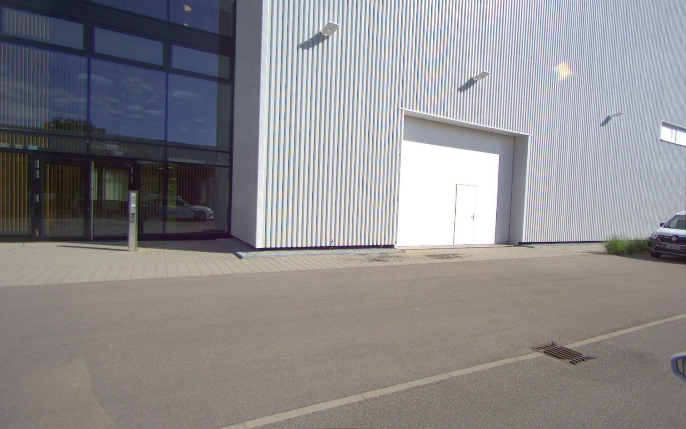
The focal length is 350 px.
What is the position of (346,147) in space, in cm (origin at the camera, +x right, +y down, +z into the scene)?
(3, -200, 1051)

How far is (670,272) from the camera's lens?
955cm

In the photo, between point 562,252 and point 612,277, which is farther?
point 562,252

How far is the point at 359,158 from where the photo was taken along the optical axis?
10.7 meters

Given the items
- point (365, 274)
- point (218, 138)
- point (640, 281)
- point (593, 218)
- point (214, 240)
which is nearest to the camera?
point (365, 274)

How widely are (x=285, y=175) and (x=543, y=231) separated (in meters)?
11.9

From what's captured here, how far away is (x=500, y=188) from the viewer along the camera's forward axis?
1483cm

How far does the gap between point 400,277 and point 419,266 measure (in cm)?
144

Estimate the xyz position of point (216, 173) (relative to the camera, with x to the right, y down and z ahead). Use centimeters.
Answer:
(-557, -181, 1520)

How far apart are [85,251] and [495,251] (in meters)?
11.8

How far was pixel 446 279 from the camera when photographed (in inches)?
290

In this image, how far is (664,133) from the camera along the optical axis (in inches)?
812

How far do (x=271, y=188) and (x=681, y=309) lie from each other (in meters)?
8.89

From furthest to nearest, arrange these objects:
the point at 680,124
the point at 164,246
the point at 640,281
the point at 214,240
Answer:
the point at 680,124
the point at 214,240
the point at 164,246
the point at 640,281

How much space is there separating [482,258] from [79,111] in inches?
499

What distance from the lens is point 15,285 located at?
540 centimetres

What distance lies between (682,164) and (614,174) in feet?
26.4

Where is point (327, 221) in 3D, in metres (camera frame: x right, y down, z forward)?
(-0.54, 0.12, 10.36)

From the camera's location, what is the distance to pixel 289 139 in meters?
9.61

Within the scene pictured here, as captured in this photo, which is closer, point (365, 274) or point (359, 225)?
point (365, 274)

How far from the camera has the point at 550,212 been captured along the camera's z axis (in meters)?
15.5

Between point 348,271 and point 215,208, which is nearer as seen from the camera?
point 348,271

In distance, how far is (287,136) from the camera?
380 inches
